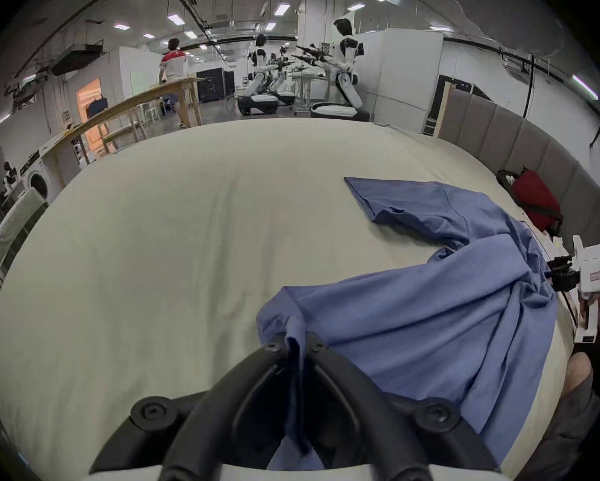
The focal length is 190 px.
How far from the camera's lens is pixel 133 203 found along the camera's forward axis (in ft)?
0.85

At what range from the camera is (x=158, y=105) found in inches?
148.22

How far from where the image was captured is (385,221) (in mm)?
236

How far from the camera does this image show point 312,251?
7.81 inches

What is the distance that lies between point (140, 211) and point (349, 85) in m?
2.53

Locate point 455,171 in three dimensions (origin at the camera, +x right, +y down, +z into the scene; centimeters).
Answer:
(48.7, -22.1, 45.9)

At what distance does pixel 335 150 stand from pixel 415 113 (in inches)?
103.22

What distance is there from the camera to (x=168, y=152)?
1.475ft

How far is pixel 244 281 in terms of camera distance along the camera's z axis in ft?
0.55

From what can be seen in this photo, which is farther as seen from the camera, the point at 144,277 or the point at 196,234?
the point at 196,234

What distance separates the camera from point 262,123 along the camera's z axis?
65.5 cm

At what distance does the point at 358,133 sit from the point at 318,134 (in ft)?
0.55

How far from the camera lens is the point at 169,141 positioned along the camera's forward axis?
551 millimetres

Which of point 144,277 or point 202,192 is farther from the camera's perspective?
point 202,192

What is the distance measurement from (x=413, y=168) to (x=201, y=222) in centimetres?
46.7

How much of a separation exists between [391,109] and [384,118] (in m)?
0.22

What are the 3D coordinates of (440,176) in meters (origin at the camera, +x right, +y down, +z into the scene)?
(0.361, -0.168, 0.399)

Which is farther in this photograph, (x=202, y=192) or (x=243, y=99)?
(x=243, y=99)

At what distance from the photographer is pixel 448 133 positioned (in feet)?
2.58

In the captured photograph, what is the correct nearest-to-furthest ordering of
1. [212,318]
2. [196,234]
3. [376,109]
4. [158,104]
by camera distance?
[212,318]
[196,234]
[376,109]
[158,104]

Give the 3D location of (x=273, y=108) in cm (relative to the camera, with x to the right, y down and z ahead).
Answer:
(-44.6, -233.8, 291.6)

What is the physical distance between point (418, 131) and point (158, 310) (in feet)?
9.94

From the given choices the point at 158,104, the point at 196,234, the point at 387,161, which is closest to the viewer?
the point at 196,234
